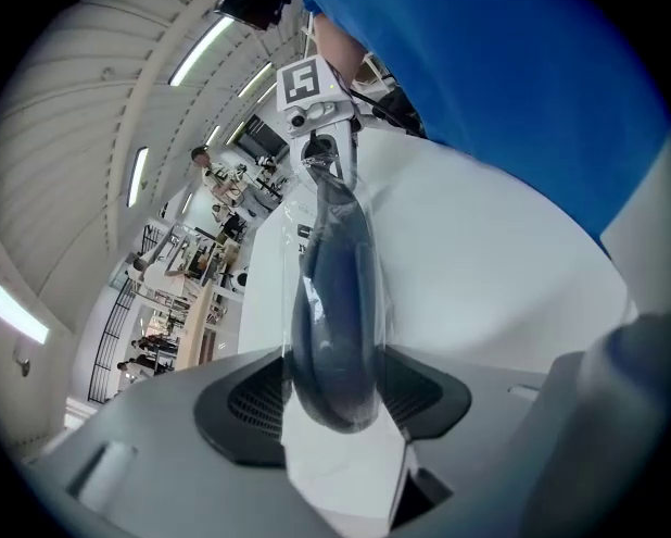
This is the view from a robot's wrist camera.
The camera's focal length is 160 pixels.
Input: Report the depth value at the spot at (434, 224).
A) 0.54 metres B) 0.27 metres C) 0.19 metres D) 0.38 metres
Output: C) 0.19 metres
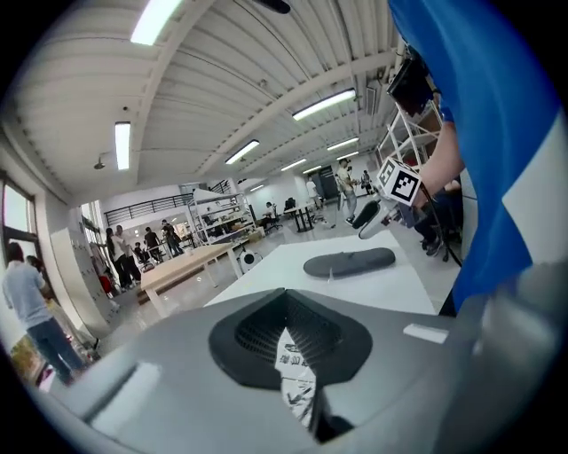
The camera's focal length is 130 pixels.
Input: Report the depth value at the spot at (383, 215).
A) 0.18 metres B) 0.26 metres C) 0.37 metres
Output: B) 0.26 metres
